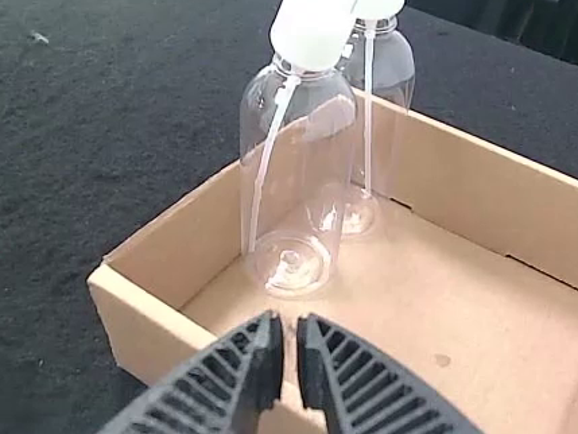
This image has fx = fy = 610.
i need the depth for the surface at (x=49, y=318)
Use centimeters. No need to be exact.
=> 25 cm.
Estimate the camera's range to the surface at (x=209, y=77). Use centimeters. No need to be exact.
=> 38 cm.
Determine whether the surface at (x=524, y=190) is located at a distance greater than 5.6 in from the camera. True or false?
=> True.
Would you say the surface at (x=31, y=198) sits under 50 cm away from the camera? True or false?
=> True.
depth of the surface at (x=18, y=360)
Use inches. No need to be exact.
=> 9 in.
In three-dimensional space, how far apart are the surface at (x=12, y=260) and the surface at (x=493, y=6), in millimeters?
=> 693 mm.
